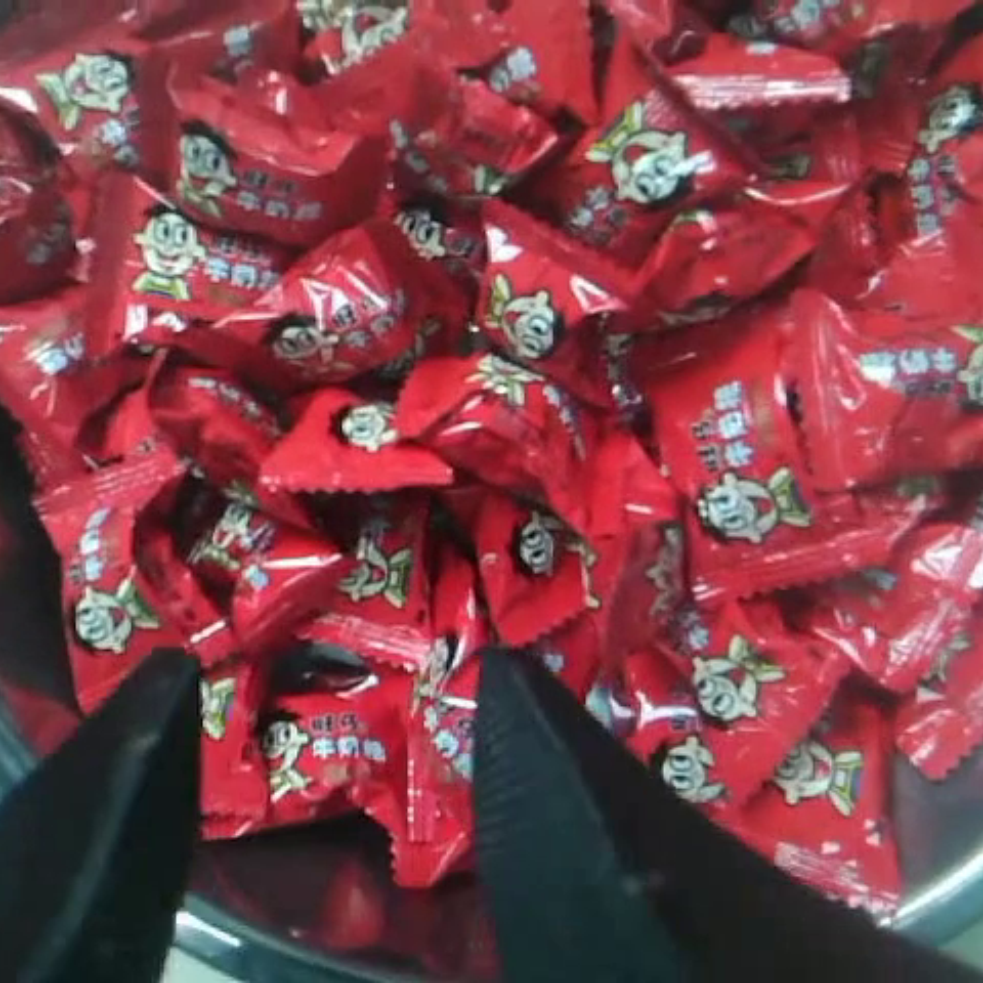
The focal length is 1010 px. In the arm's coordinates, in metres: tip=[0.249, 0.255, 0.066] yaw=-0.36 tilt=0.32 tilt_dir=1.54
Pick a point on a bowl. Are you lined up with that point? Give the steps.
Bowl: at (300, 902)
Going straight down, the gripper lands at: (372, 609)
Offset right in the picture ≈ -0.010 m
Offset up in the picture ≈ -0.044 m
Picture right, in the arm's axes = (cos(yaw), sin(yaw)) = (cos(-0.36), sin(-0.36)) = (0.936, -0.352)
Picture up, in the arm's axes = (-sin(yaw), cos(yaw)) = (0.352, 0.936)
Move = offset right × picture right + offset up × picture up = -0.010 × (0.936, -0.352) + (-0.044) × (0.352, 0.936) = (-0.025, -0.038) m
Target = tip + move = (0.249, 0.255) + (-0.025, -0.038) = (0.224, 0.217) m
Distance to move = √((-0.025)² + (-0.038)²) = 0.045 m
Lined up (within 0.02 m)? 0.045 ≥ 0.02, so no
